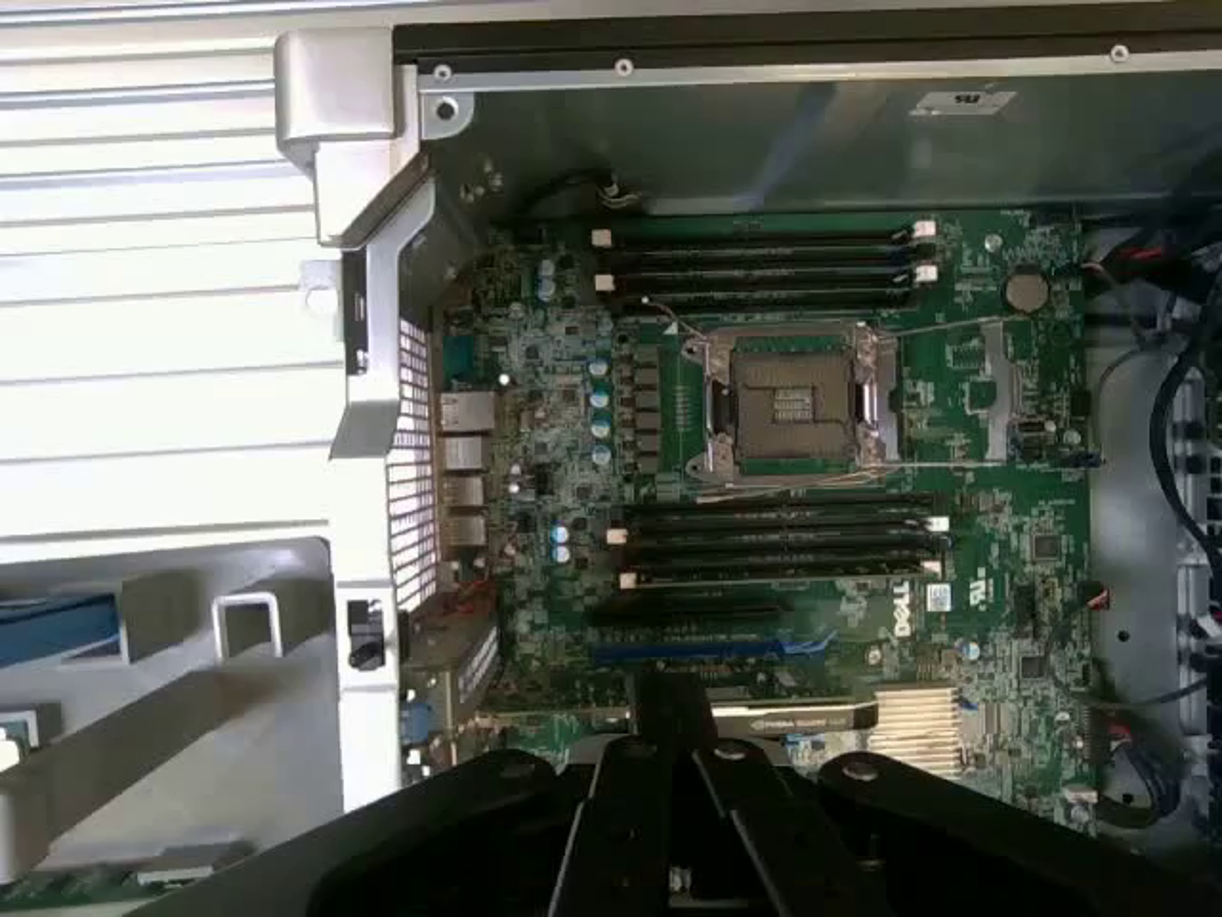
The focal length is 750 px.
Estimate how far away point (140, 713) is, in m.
0.322
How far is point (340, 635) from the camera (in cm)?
20.9
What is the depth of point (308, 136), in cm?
20.9
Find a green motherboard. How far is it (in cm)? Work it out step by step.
Position in the image: (863, 377)
Edges: (451, 519), (1089, 519)
Size in the image = 1089 - 451 = 638 px
Physical size ≈ 30.5 cm
Distance from the camera = focal length · physical size / size in the image = 750 · 30.5 / 638 = 35.9 cm
